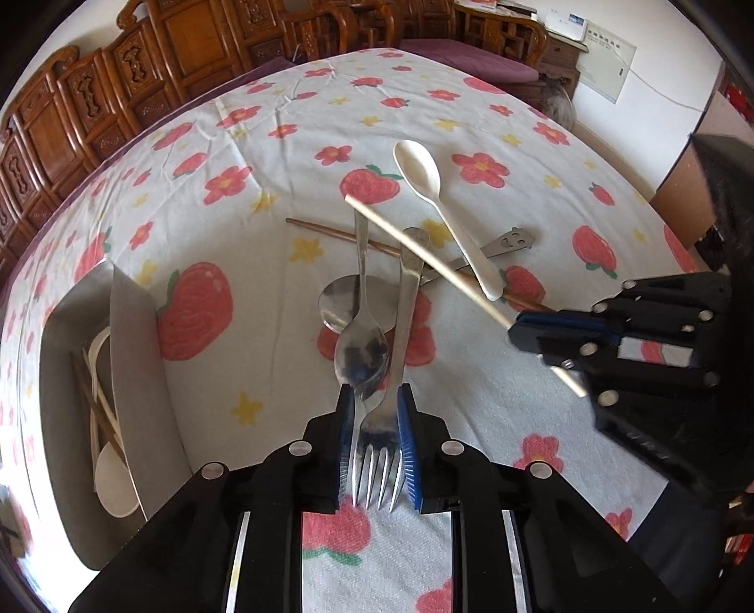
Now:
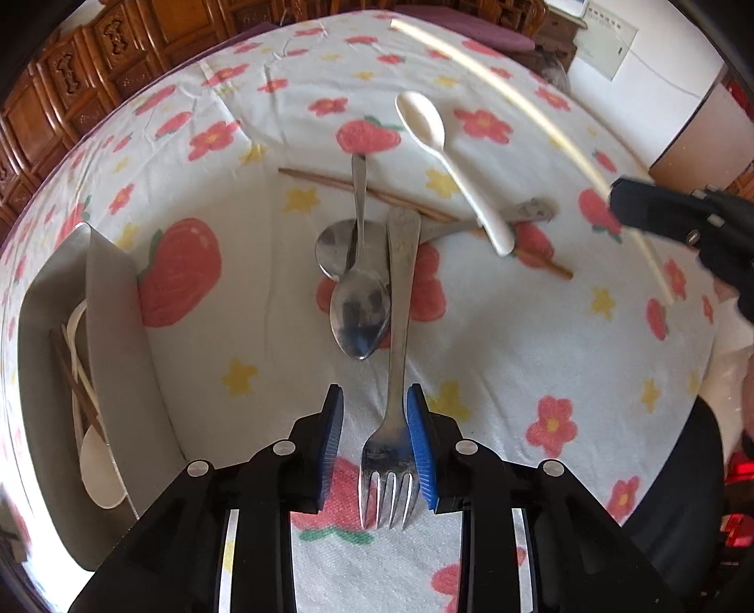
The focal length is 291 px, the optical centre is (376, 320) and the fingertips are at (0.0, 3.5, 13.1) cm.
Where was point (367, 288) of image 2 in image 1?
[366, 336]
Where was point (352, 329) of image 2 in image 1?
[353, 371]
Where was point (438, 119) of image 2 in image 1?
[435, 167]
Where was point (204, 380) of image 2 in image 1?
[215, 410]
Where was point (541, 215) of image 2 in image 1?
[522, 243]
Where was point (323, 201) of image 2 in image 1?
[326, 251]
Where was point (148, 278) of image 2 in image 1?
[166, 315]
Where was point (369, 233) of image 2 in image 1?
[370, 284]
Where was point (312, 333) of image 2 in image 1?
[314, 373]
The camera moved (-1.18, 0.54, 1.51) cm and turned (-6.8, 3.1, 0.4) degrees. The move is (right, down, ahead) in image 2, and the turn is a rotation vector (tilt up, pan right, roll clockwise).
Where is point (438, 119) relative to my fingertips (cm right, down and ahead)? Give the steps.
Same point in image 1: (435, 167)
Lens distortion: too large to triangulate
Estimated depth ~ 18.2 cm
Right of the camera ~ 4.8 cm
Down from the camera ~ -15.7 cm
Offset = (right, down, depth) - fingertips = (4.8, -15.7, 18.2) - (0.0, 3.5, 13.1) = (4.8, -19.2, 5.1) cm
Is that point where the fingertips would close? no
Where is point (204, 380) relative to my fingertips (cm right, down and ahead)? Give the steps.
Same point in image 1: (215, 410)
Lens distortion: too large to triangulate
Estimated depth ~ 13.5 cm
Right of the camera ~ -9.3 cm
Down from the camera ~ 3.2 cm
Offset = (right, down, depth) - fingertips = (-9.3, 3.2, 13.5) - (0.0, 3.5, 13.1) = (-9.3, -0.3, 0.4) cm
Is that point where the fingertips would close? no
